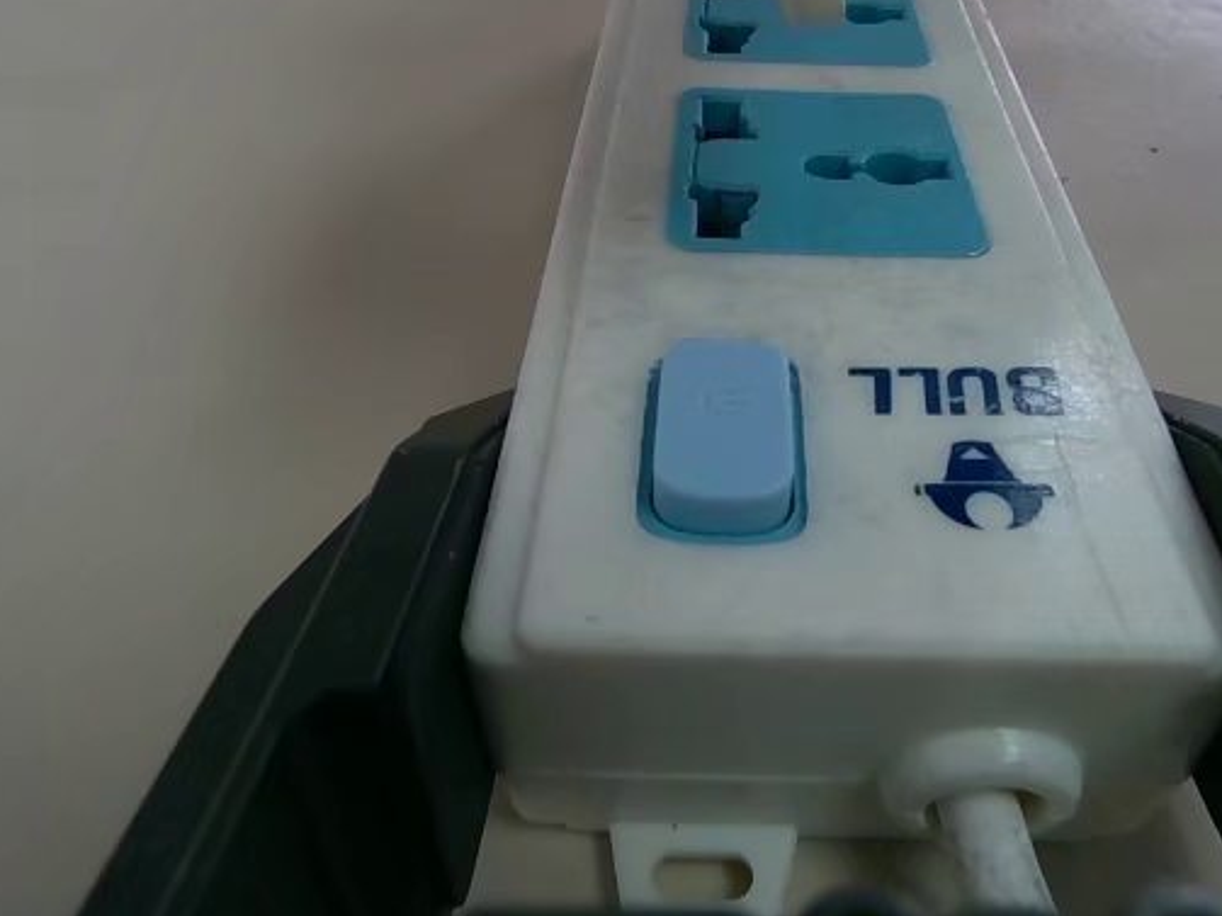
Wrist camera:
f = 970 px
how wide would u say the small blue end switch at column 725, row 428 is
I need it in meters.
0.01 m
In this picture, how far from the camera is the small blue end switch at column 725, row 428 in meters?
0.08 m
